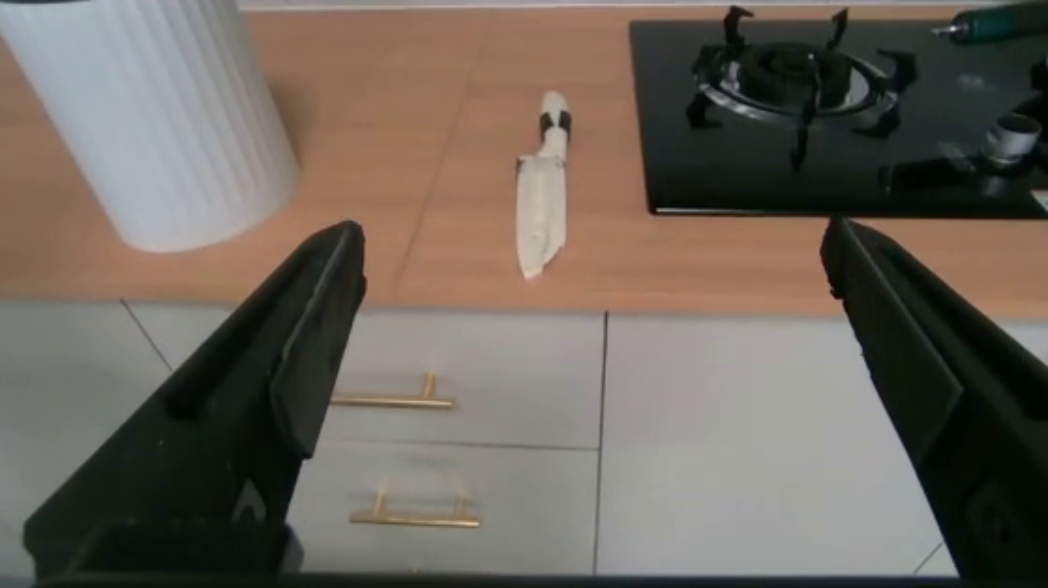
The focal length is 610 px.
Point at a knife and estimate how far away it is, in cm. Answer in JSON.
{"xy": [544, 165], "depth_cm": 53.4}
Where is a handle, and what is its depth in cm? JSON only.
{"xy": [428, 401], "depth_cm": 53.1}
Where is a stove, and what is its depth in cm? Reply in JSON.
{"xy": [814, 118], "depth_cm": 59.9}
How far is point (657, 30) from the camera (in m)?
0.779
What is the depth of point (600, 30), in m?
0.799
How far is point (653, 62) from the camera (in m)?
0.706
